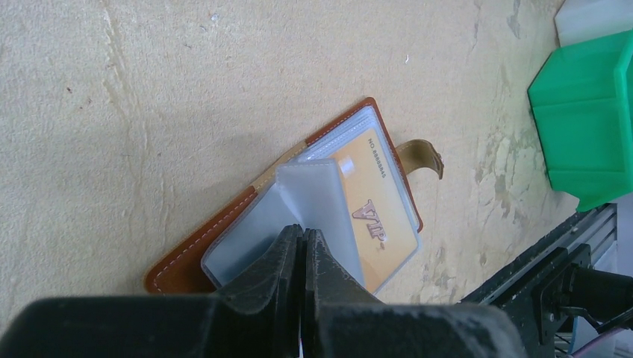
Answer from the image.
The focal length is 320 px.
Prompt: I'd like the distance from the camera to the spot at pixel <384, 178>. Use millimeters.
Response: The range from the camera to the spot at pixel <384, 178> is 188 millimeters.

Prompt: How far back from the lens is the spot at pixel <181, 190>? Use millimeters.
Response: The spot at pixel <181, 190> has a depth from the camera of 138 millimeters.

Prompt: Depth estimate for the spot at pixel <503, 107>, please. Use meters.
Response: The spot at pixel <503, 107> appears at a camera distance of 0.32 meters.

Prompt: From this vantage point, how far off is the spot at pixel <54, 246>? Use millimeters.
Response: Along the camera's viewing axis, the spot at pixel <54, 246> is 112 millimeters out.

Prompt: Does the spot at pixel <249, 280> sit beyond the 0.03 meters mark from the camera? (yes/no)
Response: yes

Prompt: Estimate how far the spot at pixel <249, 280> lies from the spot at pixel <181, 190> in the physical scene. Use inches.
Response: The distance of the spot at pixel <181, 190> from the spot at pixel <249, 280> is about 3 inches.

